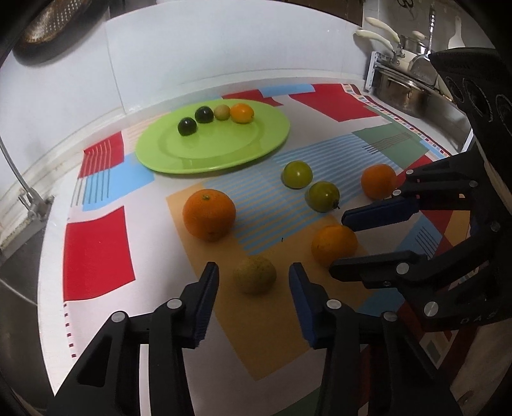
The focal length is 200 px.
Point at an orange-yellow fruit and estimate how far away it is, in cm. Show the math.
Location: (208, 211)
Edge pixels: (185, 202), (232, 226)
Size in pixels = √((232 − 185)² + (226 − 202)²) = 53 px
Physical size ≈ 4.0 cm
Distance = focal length × physical size ÷ size in pixels = 200 × 4.0 ÷ 53 = 15.1 cm
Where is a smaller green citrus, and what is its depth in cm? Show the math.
Location: (297, 173)
Edge pixels: (281, 174), (312, 174)
Size in pixels = 312 − 281 = 31 px
Physical size ≈ 3.0 cm
Distance = focal length × physical size ÷ size in pixels = 200 × 3.0 ÷ 31 = 19.4 cm
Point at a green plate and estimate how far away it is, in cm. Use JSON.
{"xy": [219, 145], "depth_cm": 24.0}
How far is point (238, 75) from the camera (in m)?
0.335
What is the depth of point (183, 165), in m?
0.196
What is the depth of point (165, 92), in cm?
29.1
